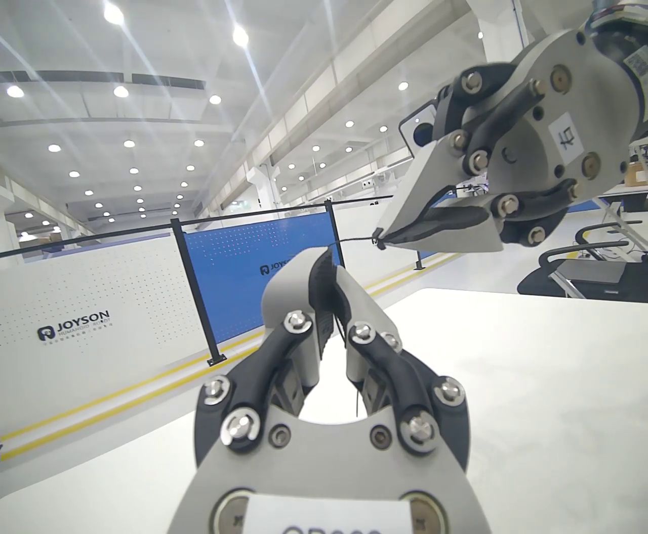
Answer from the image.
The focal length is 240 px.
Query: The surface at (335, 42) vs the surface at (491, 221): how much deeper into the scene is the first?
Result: by 3.56 m
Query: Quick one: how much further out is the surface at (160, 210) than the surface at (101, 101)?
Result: That's about 3.07 m.
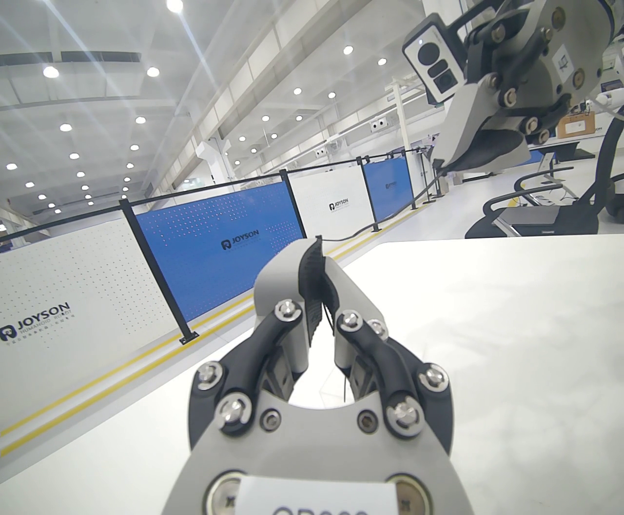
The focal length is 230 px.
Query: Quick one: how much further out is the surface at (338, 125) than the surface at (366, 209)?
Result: That's about 1.69 m.
